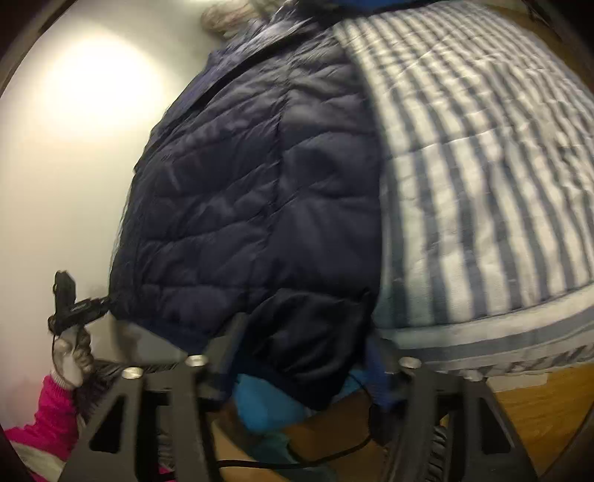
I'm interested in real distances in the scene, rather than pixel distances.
The direct distance between pixel [426, 210] and pixel [377, 95] works out to 11.4 cm.
In the comparison between pixel [208, 378] and pixel [359, 190], the closer to the camera is pixel [208, 378].
The range from the camera to pixel [426, 210] is 11.7 cm.
In this image, the depth of pixel [398, 155] is roughly 13.3 cm.
A string stretched from pixel [359, 190] to pixel [208, 378] would measure 12.4 cm.
The distance between the lens and pixel [427, 152] is 12.1 cm.
